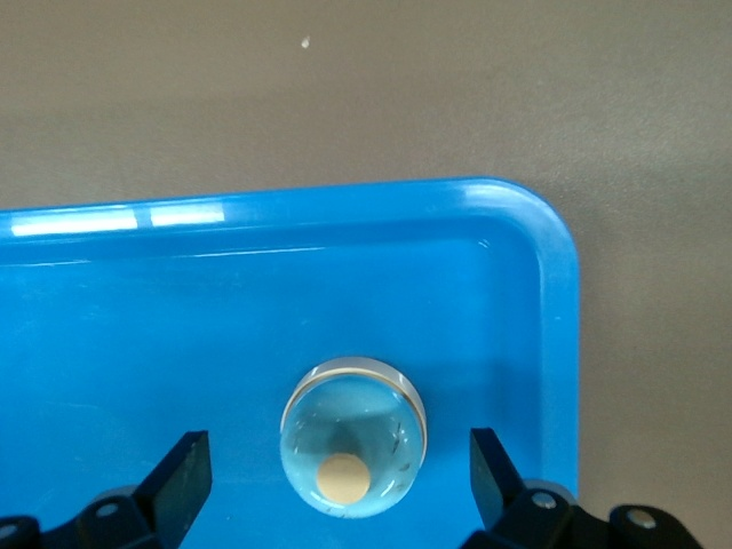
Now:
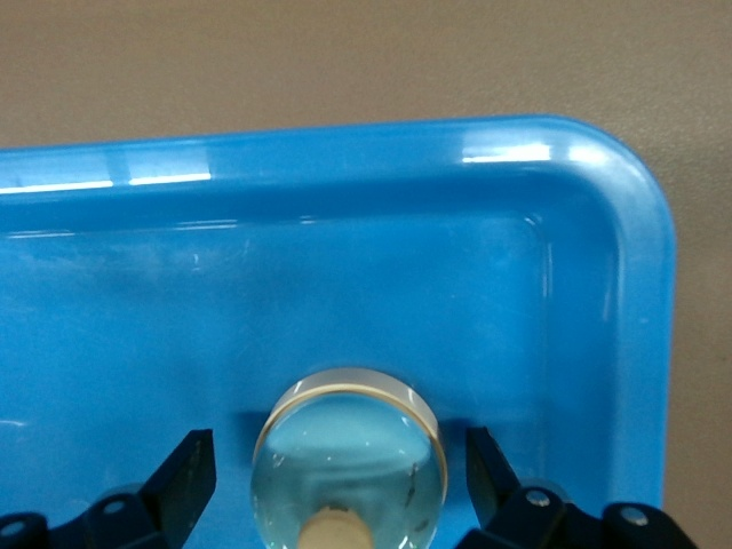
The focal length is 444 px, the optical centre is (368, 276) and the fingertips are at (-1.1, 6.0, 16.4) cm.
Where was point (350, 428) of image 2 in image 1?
[353, 400]
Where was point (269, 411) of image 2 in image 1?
[292, 389]
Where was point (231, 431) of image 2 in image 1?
[262, 406]
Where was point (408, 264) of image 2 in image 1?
[394, 278]
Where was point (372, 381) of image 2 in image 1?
[370, 366]
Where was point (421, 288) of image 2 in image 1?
[404, 295]
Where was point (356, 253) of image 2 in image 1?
[353, 270]
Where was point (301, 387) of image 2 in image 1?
[316, 371]
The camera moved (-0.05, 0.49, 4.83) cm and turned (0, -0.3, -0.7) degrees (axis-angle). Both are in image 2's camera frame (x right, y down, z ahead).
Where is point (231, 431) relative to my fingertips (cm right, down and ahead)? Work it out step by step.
In image 1: (262, 406)
Lens distortion: small
With the camera's turn undone = (262, 406) rotated by (0, 0.3, 0.7) degrees = (263, 405)
Shift in x = 263 - 231 = 32 px
Pixels from centre = 263 - 368 = -105 px
Depth = (focal length * move right - pixels from centre * move ahead) / shift = (444 * (-0.05) - (-105) * 4.83) / 32 = (-22.2 - (-507.15)) / 32 = 484.95 / 32 = 15.2 cm
Right of the camera = (x - centre x) * depth / focal length = (231 - 368) * 15.2 / 444 = -4.7 cm
Down from the camera = (y - centre y) * depth / focal length = (431 - 276) * 15.2 / 444 = 5.3 cm
Offset = (right, down, depth) - fingertips = (-4.7, 5.3, 15.2) - (-1.1, 6.0, 16.4) = (-3.6, -0.7, -1.2) cm
Would closing now pinch that exact spot? maybe
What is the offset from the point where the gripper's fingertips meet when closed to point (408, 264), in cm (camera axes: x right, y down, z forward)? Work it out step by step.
In image 1: (394, 278)
Lens distortion: small
With the camera's turn undone = (394, 278) rotated by (0, 0.3, 0.7) degrees = (396, 278)
Shift in y = 278 - 264 = 14 px
Pixels from centre = 278 - 276 = 2 px
Depth = (focal length * move down - pixels from centre * move ahead) / shift = (444 * 0.49 - 2 * 4.83) / 14 = (217.56 - 9.66) / 14 = 207.9 / 14 = 14.8 cm
Right of the camera = (x - centre x) * depth / focal length = (408 - 368) * 14.8 / 444 = 1.3 cm
Down from the camera = (y - centre y) * depth / focal length = (264 - 276) * 14.8 / 444 = -0.4 cm
Offset = (right, down, depth) - fingertips = (1.3, -0.4, 14.8) - (-1.1, 6.0, 16.4) = (2.4, -6.4, -1.6) cm
Would closing now pinch that exact spot? no
